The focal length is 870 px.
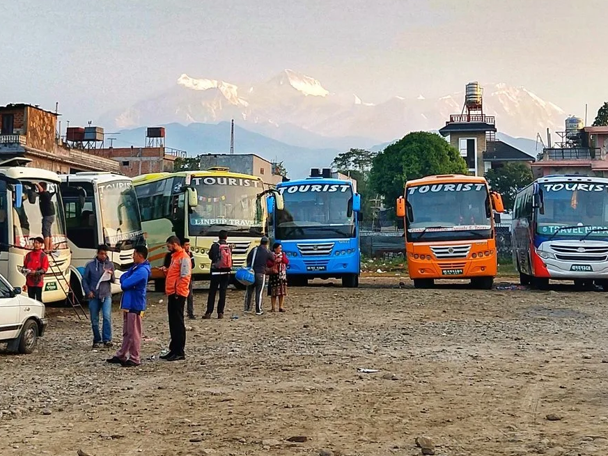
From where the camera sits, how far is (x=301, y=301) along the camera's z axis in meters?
21.7

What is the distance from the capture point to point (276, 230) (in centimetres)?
2617

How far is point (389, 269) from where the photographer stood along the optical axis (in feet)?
133

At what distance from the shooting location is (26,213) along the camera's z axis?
702 inches

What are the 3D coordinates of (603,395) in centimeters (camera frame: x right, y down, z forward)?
(318, 178, 923)

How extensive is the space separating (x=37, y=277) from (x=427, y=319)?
7584mm

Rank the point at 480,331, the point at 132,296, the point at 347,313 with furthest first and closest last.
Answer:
the point at 347,313, the point at 480,331, the point at 132,296

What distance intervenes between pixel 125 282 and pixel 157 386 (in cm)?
209

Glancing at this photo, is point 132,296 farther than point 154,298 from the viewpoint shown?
No

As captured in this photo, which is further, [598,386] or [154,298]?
[154,298]

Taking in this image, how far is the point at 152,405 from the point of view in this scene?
906cm

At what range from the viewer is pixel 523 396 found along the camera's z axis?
9298mm

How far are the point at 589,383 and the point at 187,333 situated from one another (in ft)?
24.8

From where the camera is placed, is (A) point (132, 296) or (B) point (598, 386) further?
(A) point (132, 296)

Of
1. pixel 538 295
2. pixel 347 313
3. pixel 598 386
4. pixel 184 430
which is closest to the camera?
pixel 184 430

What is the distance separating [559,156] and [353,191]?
40.9 meters

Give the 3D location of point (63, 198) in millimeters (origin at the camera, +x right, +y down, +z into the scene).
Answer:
(-5572, -676, 20115)

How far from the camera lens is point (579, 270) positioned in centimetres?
2331

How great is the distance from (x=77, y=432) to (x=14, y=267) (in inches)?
380

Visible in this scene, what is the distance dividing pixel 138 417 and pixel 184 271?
12.3 feet

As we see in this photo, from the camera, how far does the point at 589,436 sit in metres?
7.36

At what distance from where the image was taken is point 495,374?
10767 millimetres

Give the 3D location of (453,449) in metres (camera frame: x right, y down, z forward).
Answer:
(1.21, 1.79, 7.03)
